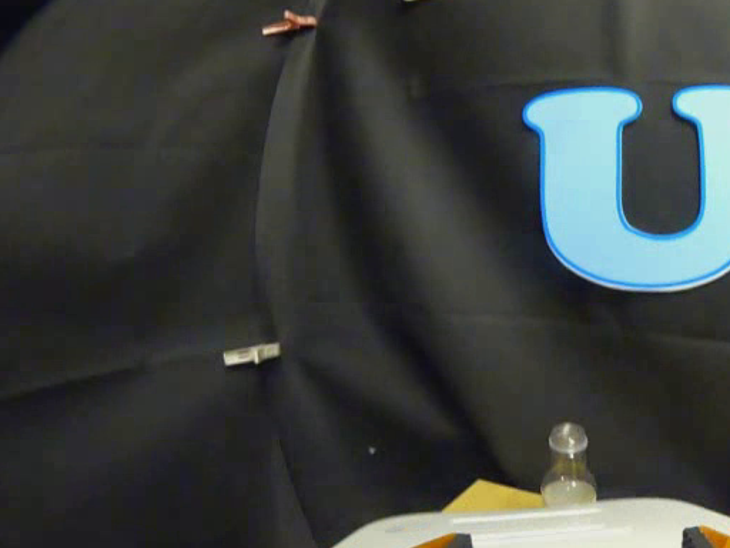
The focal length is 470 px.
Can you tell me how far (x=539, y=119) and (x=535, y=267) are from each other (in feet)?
0.78

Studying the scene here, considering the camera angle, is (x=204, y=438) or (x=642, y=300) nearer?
(x=642, y=300)

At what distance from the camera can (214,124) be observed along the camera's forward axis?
782 millimetres

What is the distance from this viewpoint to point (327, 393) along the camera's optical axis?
31.86 inches

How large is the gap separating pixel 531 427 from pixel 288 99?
0.80 metres

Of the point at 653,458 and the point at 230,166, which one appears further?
the point at 230,166

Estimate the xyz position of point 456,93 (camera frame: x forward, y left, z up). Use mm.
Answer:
(655, -112, 318)

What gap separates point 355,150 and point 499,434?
22.50 inches

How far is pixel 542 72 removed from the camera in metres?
0.57

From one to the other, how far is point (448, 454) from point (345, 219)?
475 mm

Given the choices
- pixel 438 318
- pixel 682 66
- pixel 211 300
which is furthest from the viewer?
pixel 211 300

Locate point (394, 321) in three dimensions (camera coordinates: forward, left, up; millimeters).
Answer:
(727, -47, -85)

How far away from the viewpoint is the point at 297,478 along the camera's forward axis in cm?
82.5

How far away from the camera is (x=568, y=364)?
54.0 centimetres

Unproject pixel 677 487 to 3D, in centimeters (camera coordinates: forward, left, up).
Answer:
(43.4, -39.4, -32.3)

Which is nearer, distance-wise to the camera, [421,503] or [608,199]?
[608,199]

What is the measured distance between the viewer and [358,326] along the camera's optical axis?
0.77 m

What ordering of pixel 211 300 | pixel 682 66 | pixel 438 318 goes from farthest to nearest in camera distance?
pixel 211 300
pixel 438 318
pixel 682 66

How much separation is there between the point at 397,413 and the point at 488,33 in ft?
2.34

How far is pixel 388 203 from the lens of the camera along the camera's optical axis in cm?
72.6

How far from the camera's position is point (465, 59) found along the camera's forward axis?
64.6 cm

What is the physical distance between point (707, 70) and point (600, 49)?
152mm

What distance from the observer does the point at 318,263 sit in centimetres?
81.3
